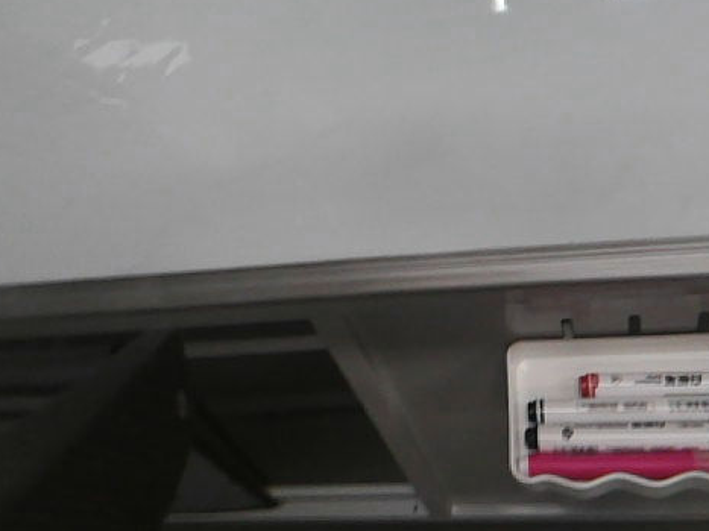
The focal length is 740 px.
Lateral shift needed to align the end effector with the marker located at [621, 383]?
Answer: 0.101 metres to the right
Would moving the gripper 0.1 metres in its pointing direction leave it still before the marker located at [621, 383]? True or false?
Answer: True
